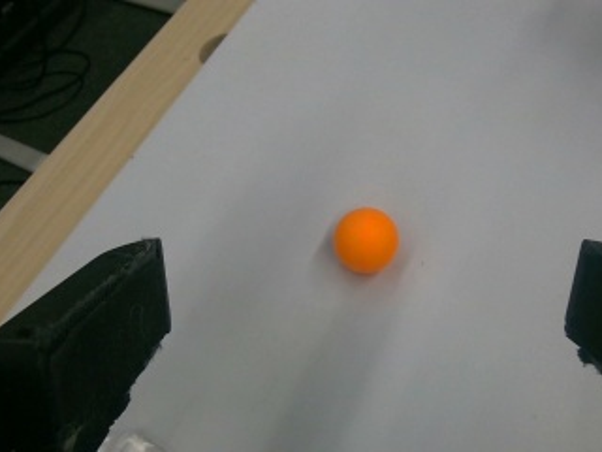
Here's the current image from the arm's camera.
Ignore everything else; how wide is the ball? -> 4.1 cm
